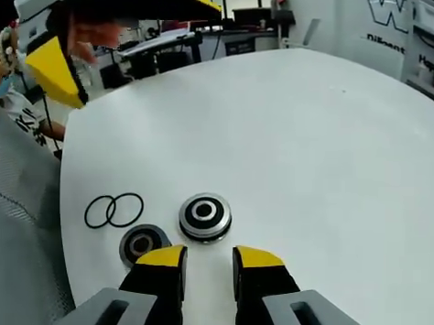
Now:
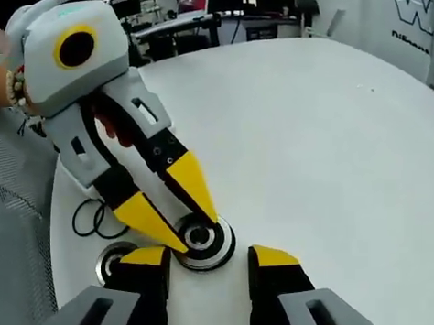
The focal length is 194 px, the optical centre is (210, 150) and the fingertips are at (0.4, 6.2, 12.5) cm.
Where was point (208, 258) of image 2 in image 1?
[211, 227]
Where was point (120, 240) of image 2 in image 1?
[135, 225]
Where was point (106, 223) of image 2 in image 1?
[119, 214]
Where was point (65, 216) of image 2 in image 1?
[77, 214]
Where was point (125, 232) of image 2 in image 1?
[138, 218]
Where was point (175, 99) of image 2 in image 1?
[163, 112]
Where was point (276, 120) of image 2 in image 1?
[258, 122]
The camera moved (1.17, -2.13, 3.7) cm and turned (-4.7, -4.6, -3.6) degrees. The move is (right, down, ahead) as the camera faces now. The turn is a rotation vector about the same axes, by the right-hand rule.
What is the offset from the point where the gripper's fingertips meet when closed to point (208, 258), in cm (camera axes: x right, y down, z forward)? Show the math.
Match in image 1: (211, 227)
Lens distortion: too large to triangulate
Depth by eye ≈ 10.7 cm
Right of the camera ≈ -0.1 cm
Down from the camera ≈ 6.7 cm
Offset = (right, down, depth) − fingertips = (-0.1, 6.7, 10.7) − (0.4, 6.2, 12.5) = (-0.5, 0.5, -1.8) cm
If I closed now, would that point be between the fingertips? yes
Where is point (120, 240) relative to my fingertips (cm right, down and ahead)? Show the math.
Match in image 1: (135, 225)
Lens distortion: too large to triangulate
Depth by eye ≈ 13.7 cm
Right of the camera ≈ -7.5 cm
Down from the camera ≈ 7.5 cm
Offset = (right, down, depth) − fingertips = (-7.5, 7.5, 13.7) − (0.4, 6.2, 12.5) = (-7.9, 1.3, 1.2) cm
If I closed now, would that point be between the fingertips? no
